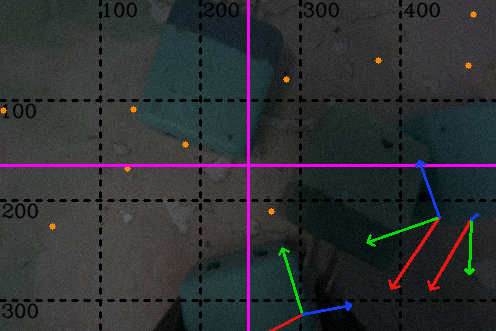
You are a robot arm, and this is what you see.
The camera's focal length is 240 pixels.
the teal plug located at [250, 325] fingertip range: 0.7 inches
